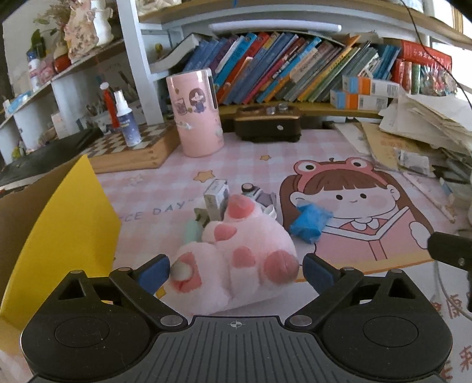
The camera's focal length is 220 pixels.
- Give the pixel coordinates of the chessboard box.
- (130, 147)
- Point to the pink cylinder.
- (196, 113)
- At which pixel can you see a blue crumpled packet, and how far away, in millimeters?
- (310, 222), 217 mm
